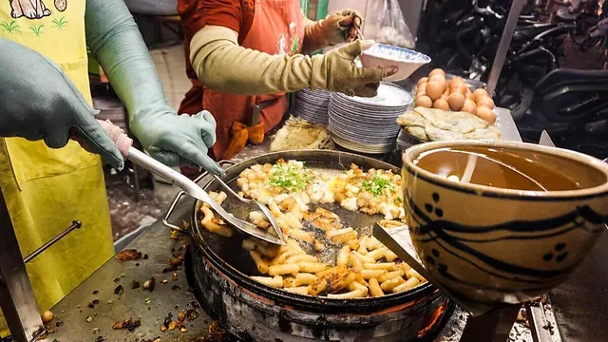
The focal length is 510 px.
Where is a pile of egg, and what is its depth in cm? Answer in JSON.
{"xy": [453, 96], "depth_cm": 144.8}
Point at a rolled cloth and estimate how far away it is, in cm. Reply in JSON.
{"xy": [117, 137], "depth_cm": 78.0}
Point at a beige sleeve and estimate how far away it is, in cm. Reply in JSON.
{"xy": [244, 66], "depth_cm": 99.5}
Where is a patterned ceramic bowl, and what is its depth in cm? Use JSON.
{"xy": [393, 60], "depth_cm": 107.3}
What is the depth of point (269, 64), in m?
1.015
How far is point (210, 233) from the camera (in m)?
0.868
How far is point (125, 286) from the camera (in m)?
0.833
